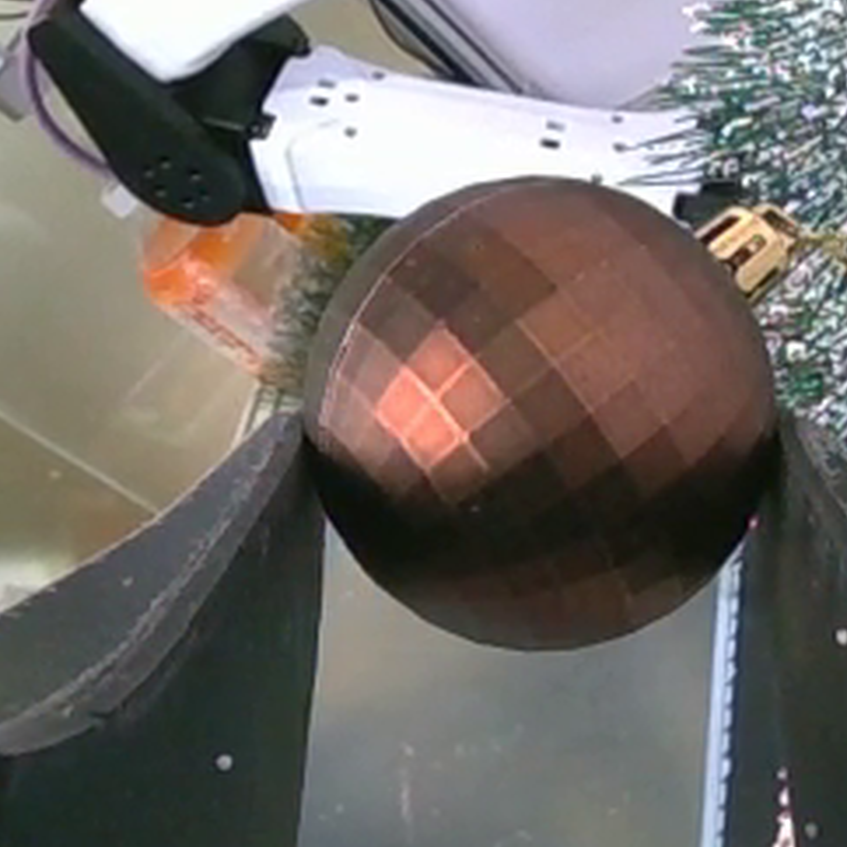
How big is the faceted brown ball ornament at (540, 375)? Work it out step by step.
Real span ≈ 4.7 cm
Endpoints: (540, 180), (540, 649)
Span in the image = 649 - 180 = 469 px
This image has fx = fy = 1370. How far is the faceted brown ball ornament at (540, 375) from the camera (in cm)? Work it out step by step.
Distance from the camera = focal length × real span / span in the image = 1370 × 4.7 / 469 = 13.7 cm
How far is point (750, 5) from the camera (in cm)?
19.7
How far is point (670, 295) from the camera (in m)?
0.14
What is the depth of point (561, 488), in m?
0.13
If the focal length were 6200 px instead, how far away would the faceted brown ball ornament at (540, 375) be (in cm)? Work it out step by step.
Distance from the camera = focal length × real span / span in the image = 6200 × 4.7 / 469 = 62.1 cm
